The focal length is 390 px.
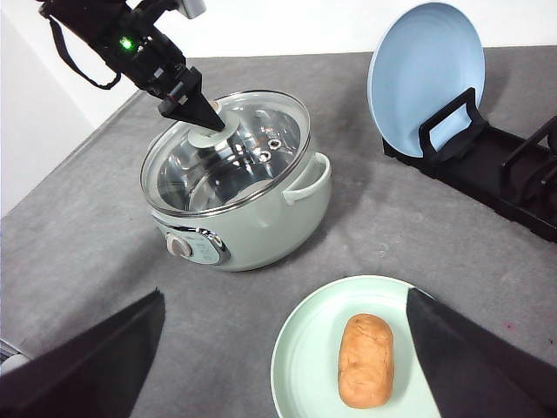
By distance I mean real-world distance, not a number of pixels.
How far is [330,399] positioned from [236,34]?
33.74 inches

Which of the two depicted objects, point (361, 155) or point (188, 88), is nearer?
point (188, 88)

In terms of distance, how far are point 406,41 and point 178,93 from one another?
0.997ft

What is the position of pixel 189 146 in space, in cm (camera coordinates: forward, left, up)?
(58.7, 14.4, 9.1)

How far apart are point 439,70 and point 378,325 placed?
37.2cm

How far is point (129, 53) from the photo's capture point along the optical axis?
15.76 inches

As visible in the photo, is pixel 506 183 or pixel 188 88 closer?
pixel 188 88

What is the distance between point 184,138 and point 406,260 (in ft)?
1.167

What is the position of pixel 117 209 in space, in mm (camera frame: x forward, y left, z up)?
(728, 310, -3)

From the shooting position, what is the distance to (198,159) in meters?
0.599

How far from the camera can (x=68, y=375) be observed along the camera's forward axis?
77 mm

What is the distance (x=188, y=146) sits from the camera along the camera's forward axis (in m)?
0.587

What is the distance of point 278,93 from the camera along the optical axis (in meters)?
0.562

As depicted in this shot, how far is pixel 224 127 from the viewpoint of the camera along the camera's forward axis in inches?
19.84

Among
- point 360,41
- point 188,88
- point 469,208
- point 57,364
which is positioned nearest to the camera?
point 57,364

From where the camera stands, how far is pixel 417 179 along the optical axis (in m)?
0.567

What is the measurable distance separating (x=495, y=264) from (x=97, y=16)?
0.489 metres

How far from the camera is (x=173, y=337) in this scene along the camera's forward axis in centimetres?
51.2

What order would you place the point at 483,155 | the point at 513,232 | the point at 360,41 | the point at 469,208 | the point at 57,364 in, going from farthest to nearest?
the point at 360,41, the point at 483,155, the point at 469,208, the point at 513,232, the point at 57,364

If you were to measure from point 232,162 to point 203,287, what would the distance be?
0.641ft

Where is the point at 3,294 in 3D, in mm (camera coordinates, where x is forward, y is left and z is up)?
(663, 476, -146)

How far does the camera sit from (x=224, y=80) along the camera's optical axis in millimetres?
941

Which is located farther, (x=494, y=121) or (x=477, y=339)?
(x=494, y=121)
